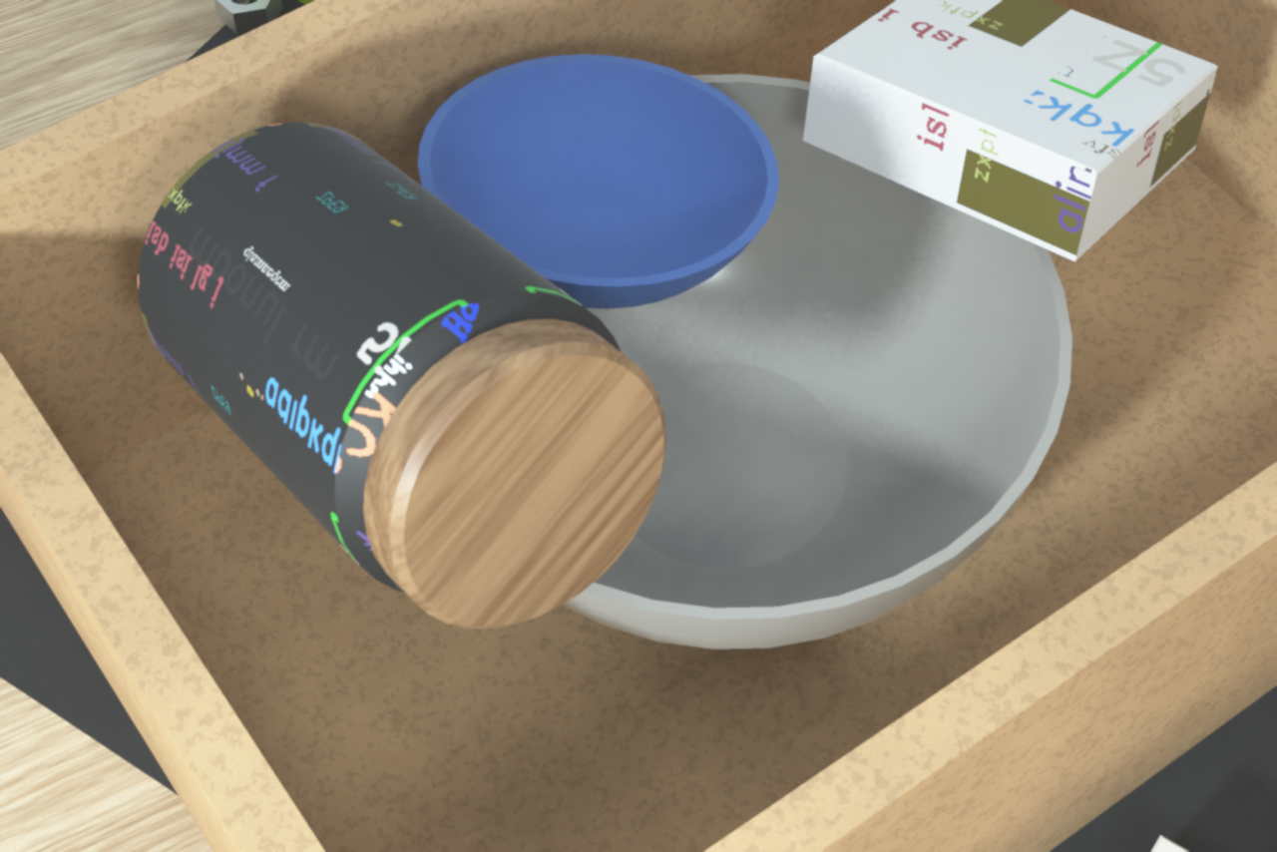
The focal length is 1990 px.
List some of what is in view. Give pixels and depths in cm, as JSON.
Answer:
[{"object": "box", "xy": [1011, 112], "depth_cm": 50.5}, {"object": "jar", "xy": [402, 374], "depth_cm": 39.6}]

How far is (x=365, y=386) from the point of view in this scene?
39.6 centimetres

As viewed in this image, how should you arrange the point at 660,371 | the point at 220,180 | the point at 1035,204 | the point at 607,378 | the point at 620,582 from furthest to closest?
1. the point at 660,371
2. the point at 620,582
3. the point at 1035,204
4. the point at 220,180
5. the point at 607,378

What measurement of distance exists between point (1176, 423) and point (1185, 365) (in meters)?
0.022

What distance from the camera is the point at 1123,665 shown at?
42.3 centimetres

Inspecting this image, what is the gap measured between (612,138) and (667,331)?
0.066m

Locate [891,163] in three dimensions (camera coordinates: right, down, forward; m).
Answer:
(0.067, -0.069, 0.524)

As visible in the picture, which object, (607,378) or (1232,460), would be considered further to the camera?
(1232,460)

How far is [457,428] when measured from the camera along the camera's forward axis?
1.270 feet

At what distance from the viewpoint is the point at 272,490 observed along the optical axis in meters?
0.571

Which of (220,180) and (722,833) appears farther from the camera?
(722,833)

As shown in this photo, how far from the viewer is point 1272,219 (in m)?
0.617

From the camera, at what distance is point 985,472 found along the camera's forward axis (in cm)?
53.1

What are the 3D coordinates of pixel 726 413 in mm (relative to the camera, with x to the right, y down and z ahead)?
(26, -4, 579)

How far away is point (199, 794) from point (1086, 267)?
326 millimetres

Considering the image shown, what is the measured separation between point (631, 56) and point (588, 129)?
4.8 centimetres

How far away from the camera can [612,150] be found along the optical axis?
55.4 cm

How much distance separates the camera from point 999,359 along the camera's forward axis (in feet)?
1.789
